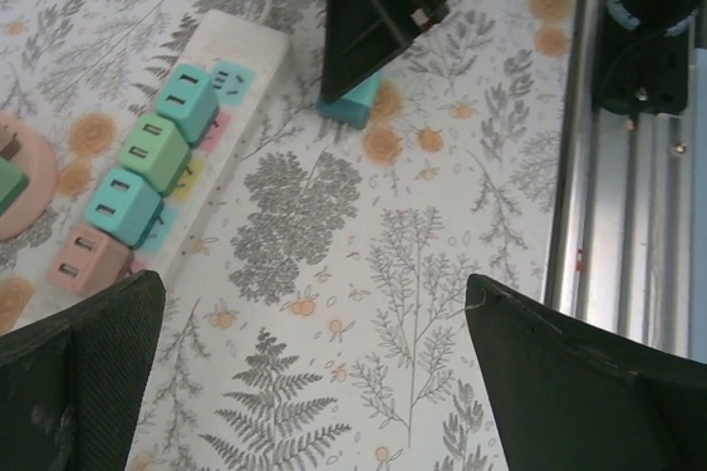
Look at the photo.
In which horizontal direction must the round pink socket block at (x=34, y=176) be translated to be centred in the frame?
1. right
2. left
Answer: 1
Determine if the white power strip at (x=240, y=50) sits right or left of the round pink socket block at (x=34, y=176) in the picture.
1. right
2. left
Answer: 1
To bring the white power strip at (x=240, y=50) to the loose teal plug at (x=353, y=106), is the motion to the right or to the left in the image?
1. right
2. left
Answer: 1
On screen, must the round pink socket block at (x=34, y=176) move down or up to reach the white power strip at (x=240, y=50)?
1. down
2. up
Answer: 2
